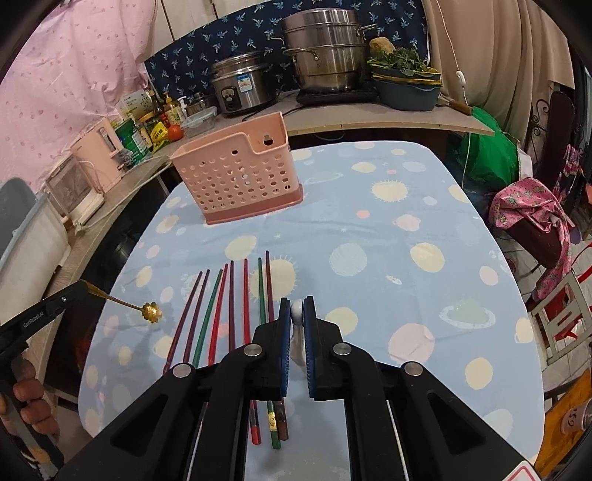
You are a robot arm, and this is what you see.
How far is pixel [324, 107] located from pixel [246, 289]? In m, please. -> 0.669
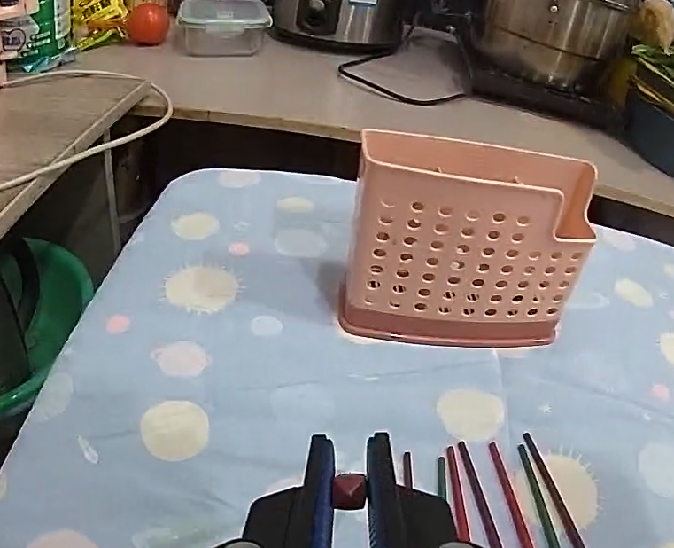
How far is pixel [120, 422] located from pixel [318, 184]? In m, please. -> 0.359
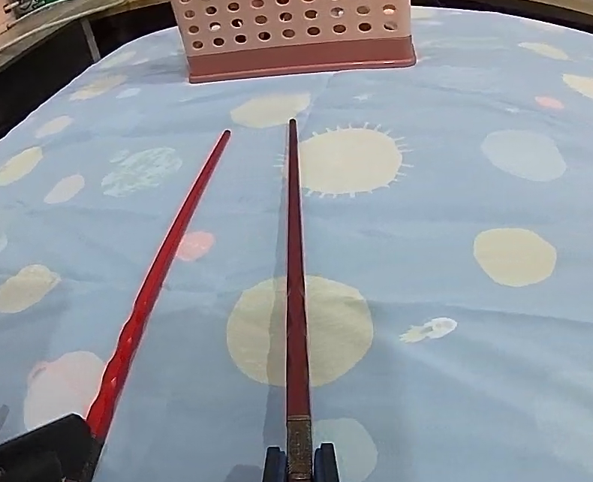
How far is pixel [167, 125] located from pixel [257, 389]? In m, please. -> 0.227
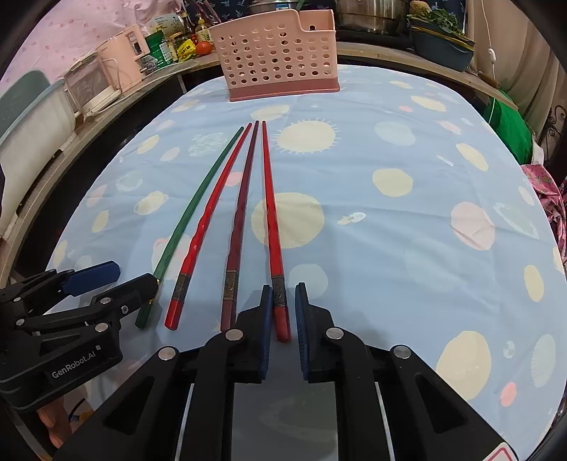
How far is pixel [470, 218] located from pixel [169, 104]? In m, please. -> 0.827
